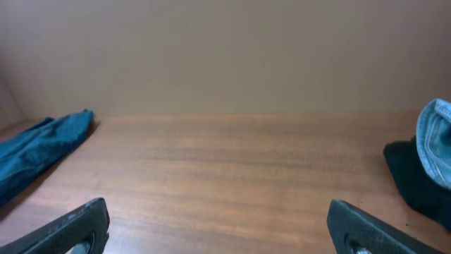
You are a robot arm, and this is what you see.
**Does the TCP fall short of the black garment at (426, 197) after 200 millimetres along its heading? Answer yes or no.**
no

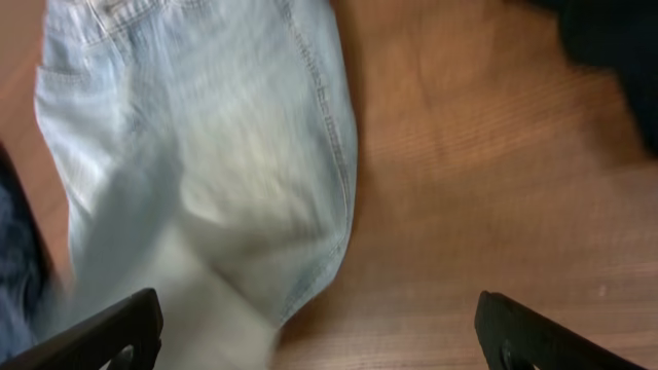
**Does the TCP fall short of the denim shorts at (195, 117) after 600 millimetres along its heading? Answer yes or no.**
no

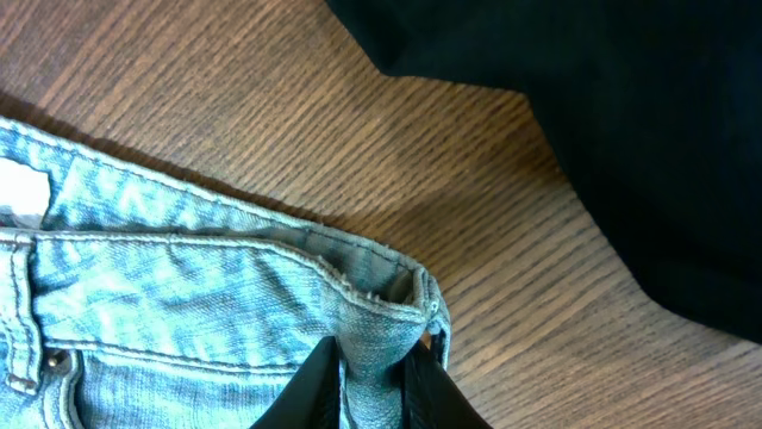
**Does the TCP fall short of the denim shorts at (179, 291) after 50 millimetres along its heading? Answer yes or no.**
no

